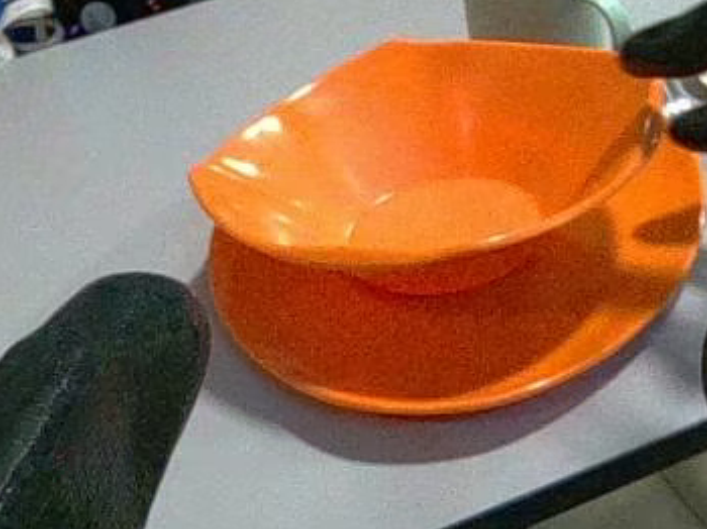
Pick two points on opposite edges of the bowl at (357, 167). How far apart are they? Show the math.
Real span ≈ 17.8 cm
Edge pixels: (192, 167), (639, 167)
Span in the image = 639 - 192 = 447 px
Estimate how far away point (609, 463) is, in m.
0.256
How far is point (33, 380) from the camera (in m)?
0.069
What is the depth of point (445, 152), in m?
0.393
